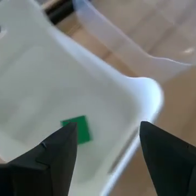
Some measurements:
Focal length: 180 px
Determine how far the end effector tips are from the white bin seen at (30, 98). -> 16.4 cm
